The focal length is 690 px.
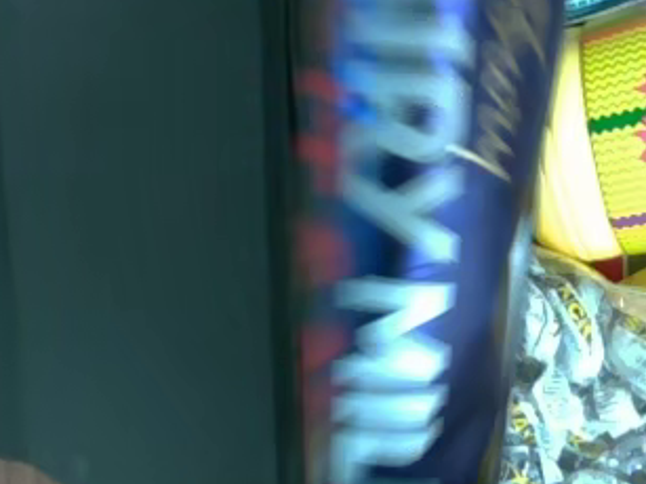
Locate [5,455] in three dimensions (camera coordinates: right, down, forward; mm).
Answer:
(-141, 95, 310)

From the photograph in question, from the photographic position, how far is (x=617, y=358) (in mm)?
150

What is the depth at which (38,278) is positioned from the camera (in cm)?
27.8

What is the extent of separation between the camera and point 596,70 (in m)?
0.143

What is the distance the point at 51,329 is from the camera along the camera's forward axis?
272mm

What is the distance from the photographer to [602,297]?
15.2 centimetres

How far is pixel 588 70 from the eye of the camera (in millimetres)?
144

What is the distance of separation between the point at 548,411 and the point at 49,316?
0.649ft

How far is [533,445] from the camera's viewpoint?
155 mm

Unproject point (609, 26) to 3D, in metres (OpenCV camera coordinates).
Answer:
(0.063, -0.047, 0.148)

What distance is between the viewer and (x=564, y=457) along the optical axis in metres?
0.154

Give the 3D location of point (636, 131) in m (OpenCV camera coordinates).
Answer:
(0.065, -0.023, 0.138)

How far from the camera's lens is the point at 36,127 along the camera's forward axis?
268mm
